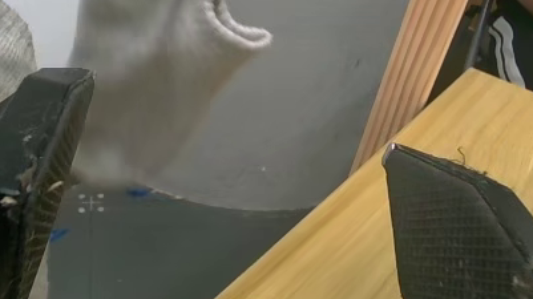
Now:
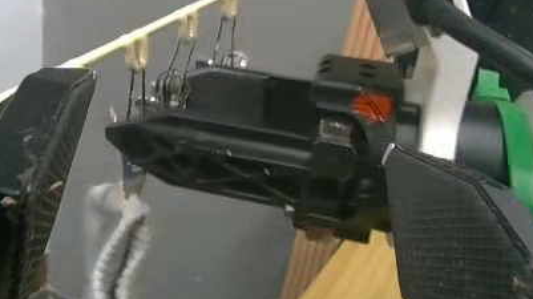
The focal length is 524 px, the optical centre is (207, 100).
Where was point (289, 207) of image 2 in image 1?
moved
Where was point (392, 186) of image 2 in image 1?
on the gripper
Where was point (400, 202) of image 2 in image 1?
on the gripper
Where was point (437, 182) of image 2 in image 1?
on the gripper
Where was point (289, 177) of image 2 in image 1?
moved
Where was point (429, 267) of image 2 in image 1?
on the gripper
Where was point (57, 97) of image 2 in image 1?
on the gripper
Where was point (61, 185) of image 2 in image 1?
on the gripper
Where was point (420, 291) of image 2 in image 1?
on the gripper
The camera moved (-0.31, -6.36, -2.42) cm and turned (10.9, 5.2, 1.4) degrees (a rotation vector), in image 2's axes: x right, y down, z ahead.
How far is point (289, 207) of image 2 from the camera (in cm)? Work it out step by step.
In image 1: it moved, so can't triangulate
Depth by eye ≈ 15.2 cm
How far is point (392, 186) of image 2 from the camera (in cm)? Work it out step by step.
In image 1: it moves with the camera, so can't triangulate
Depth by eye ≈ 10.1 cm
